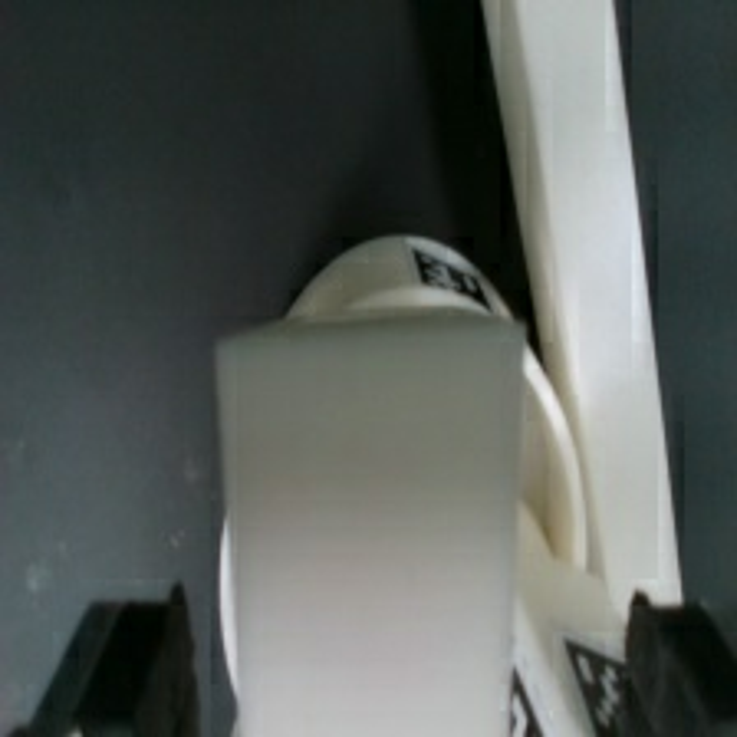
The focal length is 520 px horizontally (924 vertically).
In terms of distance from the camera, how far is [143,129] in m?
0.143

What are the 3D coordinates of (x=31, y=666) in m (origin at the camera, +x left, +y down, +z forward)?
(0.116, 0.058, 0.176)

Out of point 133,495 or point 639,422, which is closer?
point 639,422

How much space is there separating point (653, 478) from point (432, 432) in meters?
0.103

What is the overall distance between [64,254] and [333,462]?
12.2cm

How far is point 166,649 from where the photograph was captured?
7.4cm

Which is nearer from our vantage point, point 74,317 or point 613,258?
point 613,258

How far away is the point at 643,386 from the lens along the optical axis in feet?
0.435

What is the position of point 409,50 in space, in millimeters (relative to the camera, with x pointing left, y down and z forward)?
(-10, -48, 142)

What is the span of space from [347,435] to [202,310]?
4.15 inches

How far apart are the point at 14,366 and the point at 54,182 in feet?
0.116

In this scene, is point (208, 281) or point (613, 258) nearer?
point (613, 258)

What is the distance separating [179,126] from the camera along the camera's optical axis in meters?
0.143

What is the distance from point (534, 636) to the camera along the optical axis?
12.0 cm

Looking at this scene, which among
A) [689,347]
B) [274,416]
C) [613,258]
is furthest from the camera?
[689,347]

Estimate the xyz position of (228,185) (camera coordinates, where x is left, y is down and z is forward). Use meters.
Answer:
(0.041, -0.028, 0.147)

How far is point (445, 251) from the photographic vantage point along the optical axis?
0.153m

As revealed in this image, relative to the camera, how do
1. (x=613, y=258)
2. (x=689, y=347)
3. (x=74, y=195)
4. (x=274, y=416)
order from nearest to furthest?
(x=274, y=416) → (x=613, y=258) → (x=74, y=195) → (x=689, y=347)

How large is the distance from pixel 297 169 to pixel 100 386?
71 millimetres

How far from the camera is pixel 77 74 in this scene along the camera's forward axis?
13.9cm

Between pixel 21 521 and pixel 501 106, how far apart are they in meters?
0.163

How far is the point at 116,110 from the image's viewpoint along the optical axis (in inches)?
5.56

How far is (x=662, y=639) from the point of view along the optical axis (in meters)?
0.073
